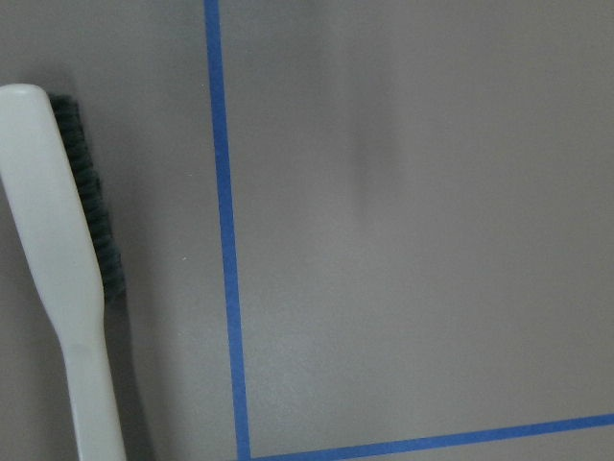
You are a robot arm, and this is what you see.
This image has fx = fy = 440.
The depth at the brush at (59, 278) is 11 inches.
From the viewpoint of this photo, point (464, 77) is 13 inches away.
Point (300, 146) is at a depth of 13 inches.
